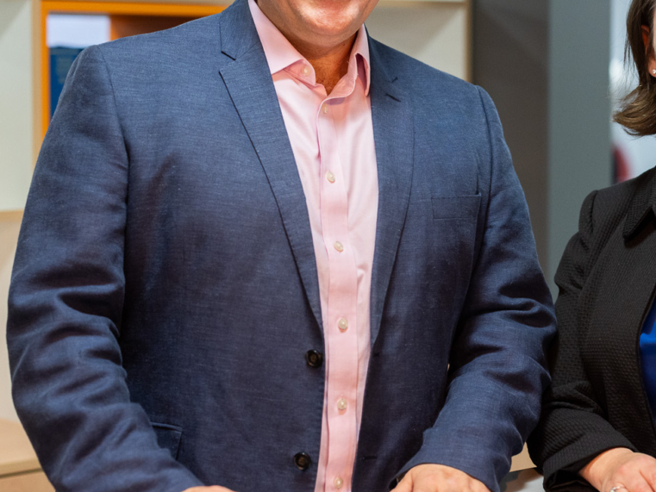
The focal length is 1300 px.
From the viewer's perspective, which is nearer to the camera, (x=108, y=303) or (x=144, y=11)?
(x=108, y=303)

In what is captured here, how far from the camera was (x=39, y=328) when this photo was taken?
1619 mm

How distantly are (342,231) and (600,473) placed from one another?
1.52 ft

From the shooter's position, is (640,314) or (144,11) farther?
(144,11)

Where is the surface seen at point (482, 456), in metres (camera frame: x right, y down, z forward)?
(0.20, 0.27, 1.65)

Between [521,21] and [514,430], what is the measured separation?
198 centimetres

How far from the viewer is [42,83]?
2.97 meters

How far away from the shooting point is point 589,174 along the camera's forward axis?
11.5 ft

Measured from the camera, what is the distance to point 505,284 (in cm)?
186

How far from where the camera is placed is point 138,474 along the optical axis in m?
1.53

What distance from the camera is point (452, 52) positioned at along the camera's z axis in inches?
146

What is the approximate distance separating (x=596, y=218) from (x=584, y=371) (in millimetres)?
250

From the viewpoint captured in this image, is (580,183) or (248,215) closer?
(248,215)

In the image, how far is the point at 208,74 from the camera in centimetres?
176

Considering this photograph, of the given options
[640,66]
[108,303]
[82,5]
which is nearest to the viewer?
[108,303]

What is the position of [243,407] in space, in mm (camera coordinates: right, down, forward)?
(-108, 210, 1722)

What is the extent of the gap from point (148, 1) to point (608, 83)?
124cm

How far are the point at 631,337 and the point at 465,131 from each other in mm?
390

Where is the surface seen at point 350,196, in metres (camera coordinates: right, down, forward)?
(0.03, -0.07, 1.78)

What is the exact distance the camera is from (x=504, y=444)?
170 centimetres

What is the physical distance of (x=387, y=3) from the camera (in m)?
3.50

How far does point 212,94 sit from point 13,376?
44cm

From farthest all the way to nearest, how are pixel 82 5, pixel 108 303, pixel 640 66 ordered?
1. pixel 82 5
2. pixel 640 66
3. pixel 108 303
